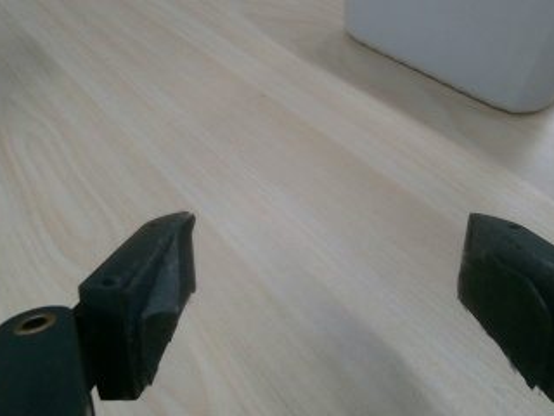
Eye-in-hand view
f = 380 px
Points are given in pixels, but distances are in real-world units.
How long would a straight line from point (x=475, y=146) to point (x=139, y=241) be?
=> 17.8 cm.
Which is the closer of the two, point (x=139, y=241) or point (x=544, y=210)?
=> Point (x=139, y=241).
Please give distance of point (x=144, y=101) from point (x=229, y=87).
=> 5.4 cm.
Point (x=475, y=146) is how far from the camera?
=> 19.3 cm.
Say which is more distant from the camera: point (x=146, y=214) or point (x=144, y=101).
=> Point (x=144, y=101).
